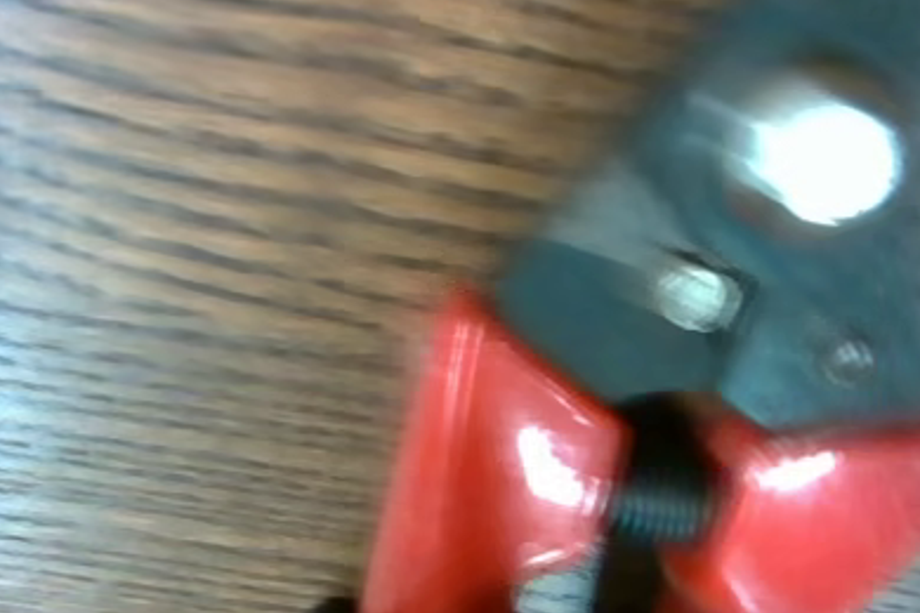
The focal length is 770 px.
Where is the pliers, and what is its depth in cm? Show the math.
Pixel: (680, 397)
Endpoints: (482, 293), (868, 599)
Apparent span = sqrt((868 - 482)^2 + (599 - 293)^2) = 493 px
True span ≈ 5.3 cm
Depth = focal length * true span / apparent span = 770 * 5.3 / 493 = 8.3 cm
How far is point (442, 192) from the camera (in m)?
0.073
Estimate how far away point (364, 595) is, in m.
0.085
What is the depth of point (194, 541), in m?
0.090
